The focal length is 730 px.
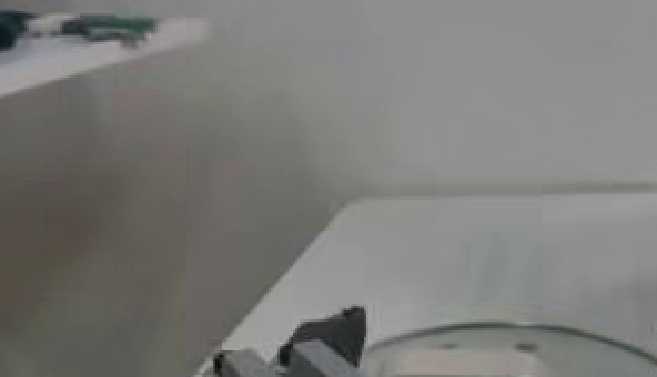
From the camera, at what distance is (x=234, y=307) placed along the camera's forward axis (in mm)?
914

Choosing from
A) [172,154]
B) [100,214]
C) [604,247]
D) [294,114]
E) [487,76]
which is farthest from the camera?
[100,214]

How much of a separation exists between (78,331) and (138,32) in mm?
537

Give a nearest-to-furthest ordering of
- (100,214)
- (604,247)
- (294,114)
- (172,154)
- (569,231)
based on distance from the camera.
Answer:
(604,247), (569,231), (294,114), (172,154), (100,214)

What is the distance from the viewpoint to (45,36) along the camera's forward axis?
0.656m

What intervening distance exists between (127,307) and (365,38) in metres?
0.462

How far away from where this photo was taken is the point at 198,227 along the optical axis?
89.3 centimetres

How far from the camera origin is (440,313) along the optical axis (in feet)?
1.763

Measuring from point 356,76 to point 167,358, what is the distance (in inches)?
17.60

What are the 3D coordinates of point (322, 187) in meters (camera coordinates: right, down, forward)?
(-0.003, -0.002, 0.820)

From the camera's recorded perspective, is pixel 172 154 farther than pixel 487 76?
Yes

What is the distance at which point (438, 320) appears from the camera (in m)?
0.527

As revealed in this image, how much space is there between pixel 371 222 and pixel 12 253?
508 mm

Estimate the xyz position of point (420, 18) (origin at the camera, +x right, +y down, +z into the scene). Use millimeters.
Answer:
(92, -169, 719)

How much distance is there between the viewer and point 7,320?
1040mm

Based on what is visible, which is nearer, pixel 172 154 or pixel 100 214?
pixel 172 154

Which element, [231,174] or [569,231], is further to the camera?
[231,174]

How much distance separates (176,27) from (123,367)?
522 millimetres

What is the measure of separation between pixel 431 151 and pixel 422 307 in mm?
251

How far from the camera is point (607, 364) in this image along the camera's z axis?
42.8 cm

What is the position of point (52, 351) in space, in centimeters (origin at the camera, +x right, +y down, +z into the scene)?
(-34.5, 20.7, 103.4)

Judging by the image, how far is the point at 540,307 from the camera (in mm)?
516

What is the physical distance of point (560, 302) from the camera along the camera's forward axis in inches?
20.37
